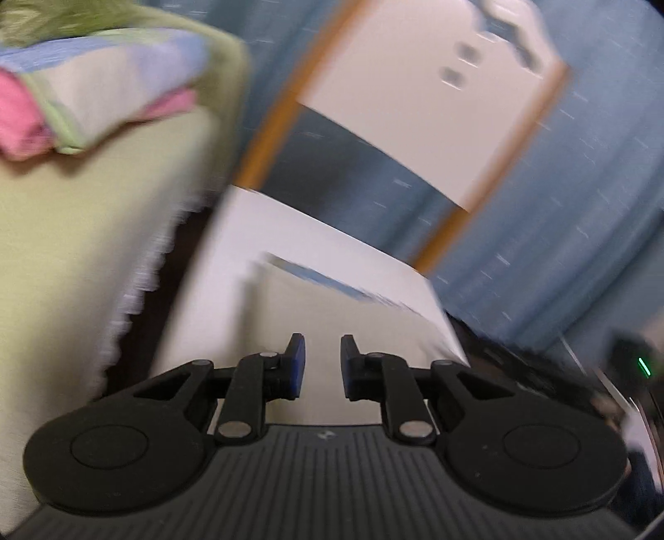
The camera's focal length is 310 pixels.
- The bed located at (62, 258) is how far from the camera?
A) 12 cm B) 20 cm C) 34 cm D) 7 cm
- B
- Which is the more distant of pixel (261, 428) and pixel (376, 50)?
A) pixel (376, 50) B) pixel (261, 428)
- A
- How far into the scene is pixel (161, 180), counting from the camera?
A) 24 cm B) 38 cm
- B
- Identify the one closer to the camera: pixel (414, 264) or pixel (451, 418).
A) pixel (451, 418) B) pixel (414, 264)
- A
